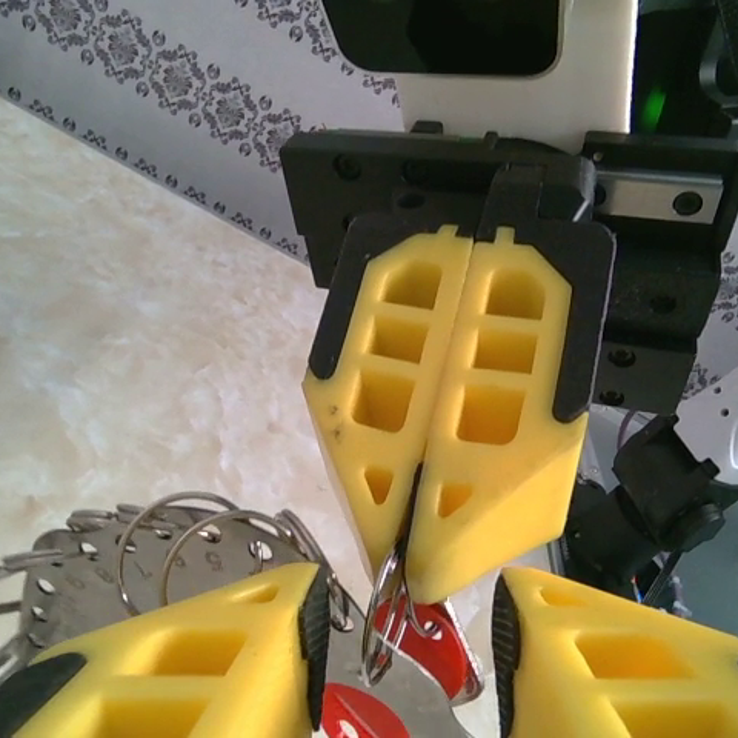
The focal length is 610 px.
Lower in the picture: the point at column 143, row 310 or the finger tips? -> In the picture, the finger tips appear lower than the point at column 143, row 310.
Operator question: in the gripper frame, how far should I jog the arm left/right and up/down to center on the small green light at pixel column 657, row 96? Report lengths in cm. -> The alignment correction needed for the small green light at pixel column 657, row 96 in the gripper's own frame is 8 cm right and 7 cm up.
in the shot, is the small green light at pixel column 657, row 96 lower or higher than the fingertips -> In the shot, the small green light at pixel column 657, row 96 appears higher than the fingertips.
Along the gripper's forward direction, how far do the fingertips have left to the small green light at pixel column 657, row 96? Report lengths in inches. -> Moving straight along its axis, the tool tip reaches the level of the small green light at pixel column 657, row 96 after 6 in.
